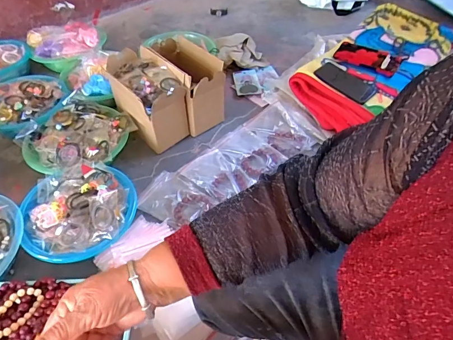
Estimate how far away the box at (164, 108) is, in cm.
91.7
